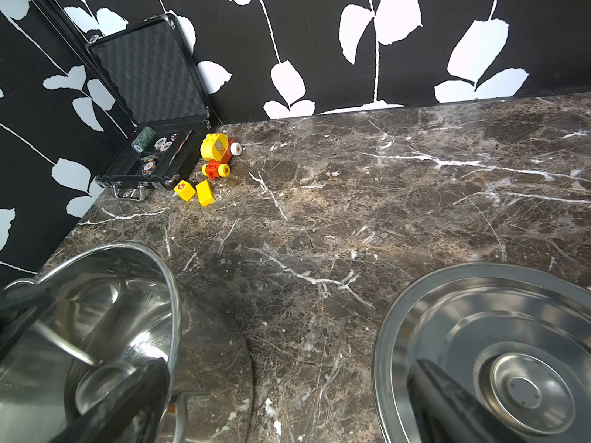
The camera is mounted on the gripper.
Okay, pixel <167, 159> versus pixel <501, 145>: which one's closer to the camera?
Of the two, pixel <167, 159> and pixel <501, 145>, the one nearest the camera is pixel <501, 145>.
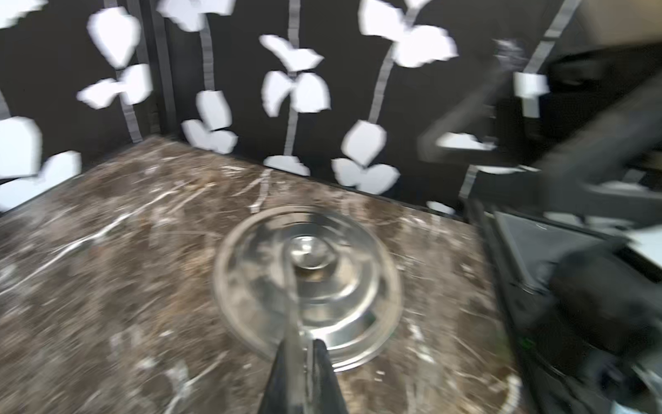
Okay, pixel <247, 309> versus pixel <72, 40>: which one's closer to the camera?
Of the two, pixel <247, 309> and pixel <72, 40>, the one nearest the camera is pixel <247, 309>.
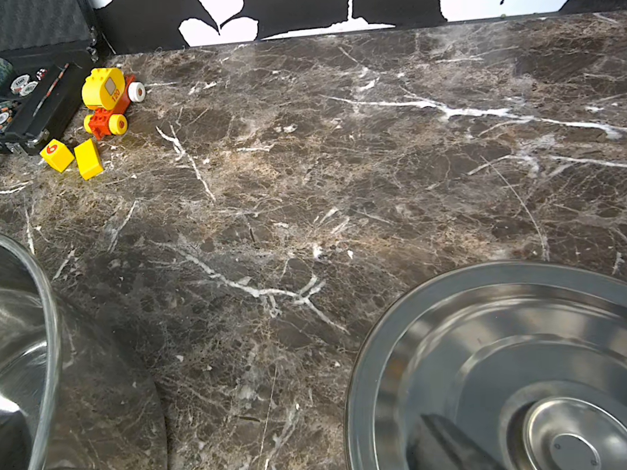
Okay, pixel <485, 399> versus pixel <567, 134>: which one's closer to the camera?
Of the two, pixel <485, 399> and pixel <567, 134>, the one nearest the camera is pixel <485, 399>.
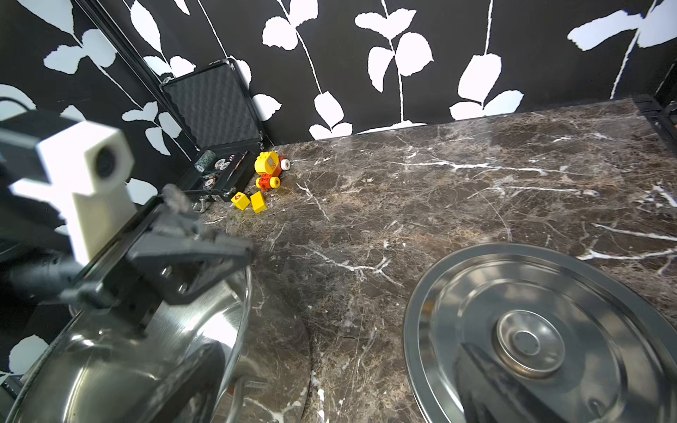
Okay, pixel <605, 51> versus pixel <610, 188>: which one's closer to the camera?
Of the two, pixel <605, 51> and pixel <610, 188>, the one nearest the camera is pixel <610, 188>.
